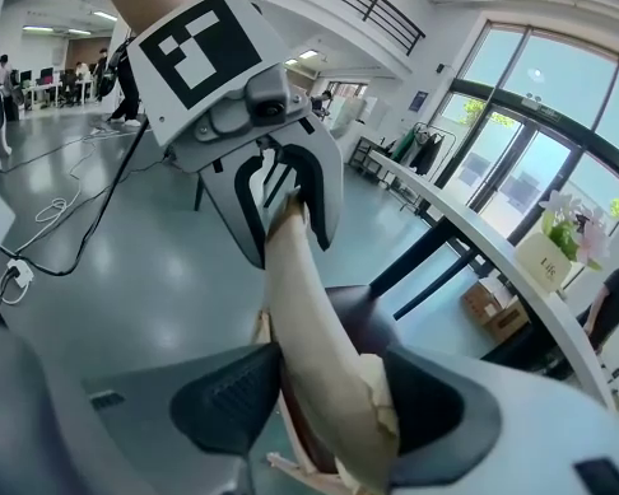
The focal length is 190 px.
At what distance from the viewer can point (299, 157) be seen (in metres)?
0.143

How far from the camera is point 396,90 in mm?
3037

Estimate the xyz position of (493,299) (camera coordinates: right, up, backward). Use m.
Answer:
(1.639, -0.469, -1.236)

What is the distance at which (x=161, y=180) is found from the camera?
1267 mm

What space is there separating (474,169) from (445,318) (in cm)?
249.4

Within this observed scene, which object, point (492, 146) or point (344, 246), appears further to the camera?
point (492, 146)

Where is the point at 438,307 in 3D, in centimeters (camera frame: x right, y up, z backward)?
(101.5, -47.8, -127.7)

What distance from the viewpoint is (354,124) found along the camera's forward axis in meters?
3.666

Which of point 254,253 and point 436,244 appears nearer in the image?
point 254,253

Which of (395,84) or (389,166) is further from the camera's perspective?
(395,84)

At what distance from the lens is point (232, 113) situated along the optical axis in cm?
10.4

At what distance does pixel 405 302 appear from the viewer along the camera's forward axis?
1202 mm

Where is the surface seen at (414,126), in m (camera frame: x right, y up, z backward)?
(1.806, 2.191, -2.795)

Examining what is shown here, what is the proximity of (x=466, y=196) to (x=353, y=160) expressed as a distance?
246.1cm

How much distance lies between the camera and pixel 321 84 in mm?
4460

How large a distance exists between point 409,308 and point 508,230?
239.8 centimetres

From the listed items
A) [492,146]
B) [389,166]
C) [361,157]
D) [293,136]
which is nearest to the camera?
[293,136]

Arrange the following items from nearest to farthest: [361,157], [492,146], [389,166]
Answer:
[389,166] < [492,146] < [361,157]

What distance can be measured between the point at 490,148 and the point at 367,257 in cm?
272.1

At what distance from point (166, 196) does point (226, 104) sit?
55.97 inches

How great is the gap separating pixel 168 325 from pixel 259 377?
0.791m

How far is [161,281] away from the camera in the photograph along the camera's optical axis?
74.2cm

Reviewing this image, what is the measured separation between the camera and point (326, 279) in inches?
45.10
